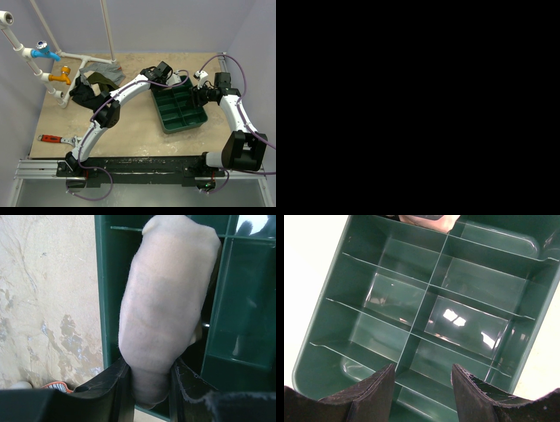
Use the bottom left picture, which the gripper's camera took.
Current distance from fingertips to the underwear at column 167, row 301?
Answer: around 0.06 meters
